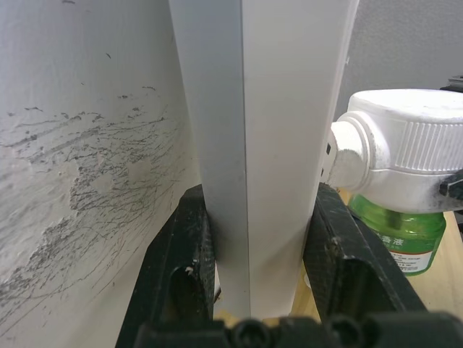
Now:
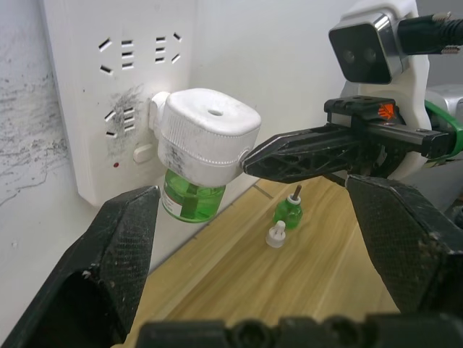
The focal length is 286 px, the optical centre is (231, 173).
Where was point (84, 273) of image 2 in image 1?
on the gripper
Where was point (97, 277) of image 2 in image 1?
on the gripper
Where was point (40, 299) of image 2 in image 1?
on the gripper
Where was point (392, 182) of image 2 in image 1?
on the gripper
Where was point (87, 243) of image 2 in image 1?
on the gripper
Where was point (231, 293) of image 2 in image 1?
out of view
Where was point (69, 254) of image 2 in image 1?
on the gripper
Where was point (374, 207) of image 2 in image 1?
on the gripper
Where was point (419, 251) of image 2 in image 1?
on the gripper
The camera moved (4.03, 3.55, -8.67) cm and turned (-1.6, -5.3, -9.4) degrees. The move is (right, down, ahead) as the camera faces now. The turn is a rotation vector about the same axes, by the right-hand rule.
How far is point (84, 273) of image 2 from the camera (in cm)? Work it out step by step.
Same point in image 1: it moves with the camera, so can't triangulate
Depth ≈ 5.9 cm
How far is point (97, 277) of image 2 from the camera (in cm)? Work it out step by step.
Same point in image 1: it moves with the camera, so can't triangulate
Depth ≈ 6.0 cm
